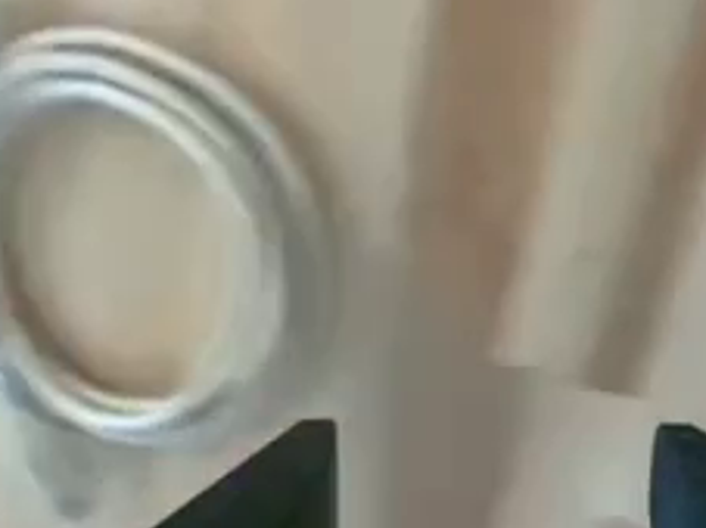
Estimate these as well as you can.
1. What's the range from the camera to pixel (443, 476)?
a: 35.1 in
b: 21.2 in
c: 12.8 in
c
2. I'm checking: pixel (617, 336) further than 20 in from the camera?
a: No
b: Yes
a
3. Please report the distance between the lens and pixel (676, 91).
a: 10.8 in
b: 16.6 in
a
4. Range to pixel (427, 197)?
a: 3.1 in
b: 6.0 in
c: 12.0 in
d: 1.5 in
c
5. Camera distance of pixel (496, 364)?
a: 7.2 in
b: 20.7 in
c: 12.2 in
c
6. If I'm looking through this camera, how far away is pixel (471, 110)?
a: 11.6 in
b: 16.6 in
c: 34.2 in
d: 23.8 in
a
7. Please tell me the depth of pixel (318, 364) as seen from the camera.
a: 5.9 in
b: 13.0 in
c: 8.8 in
b
